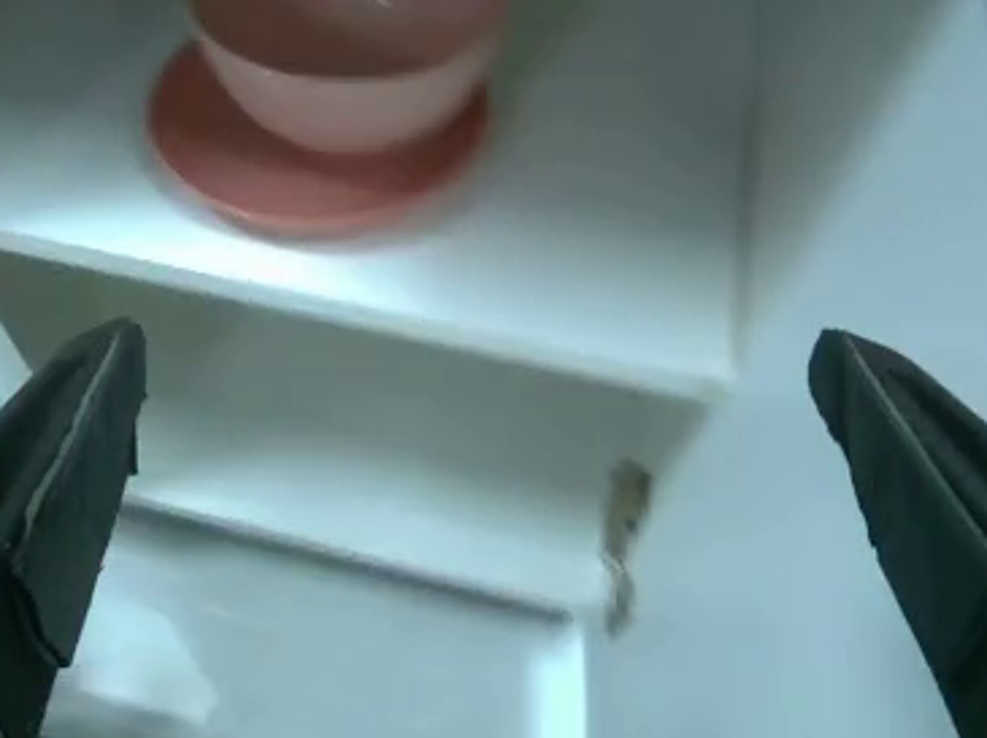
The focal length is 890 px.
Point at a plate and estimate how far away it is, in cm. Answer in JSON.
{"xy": [320, 160], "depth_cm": 43.0}
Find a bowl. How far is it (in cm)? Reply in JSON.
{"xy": [344, 25], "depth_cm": 46.5}
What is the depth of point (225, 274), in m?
0.409
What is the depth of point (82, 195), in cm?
43.7
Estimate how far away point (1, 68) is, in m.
0.491
